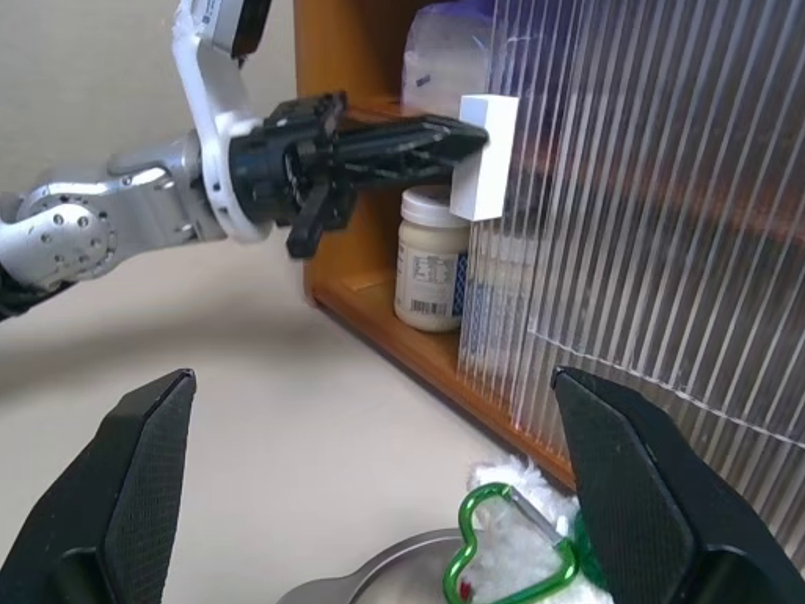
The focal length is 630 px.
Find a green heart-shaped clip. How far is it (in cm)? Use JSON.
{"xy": [550, 585], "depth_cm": 18.8}
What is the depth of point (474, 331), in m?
0.351
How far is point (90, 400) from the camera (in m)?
0.397
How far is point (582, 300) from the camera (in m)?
0.285
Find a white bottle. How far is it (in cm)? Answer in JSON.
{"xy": [432, 267], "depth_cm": 38.1}
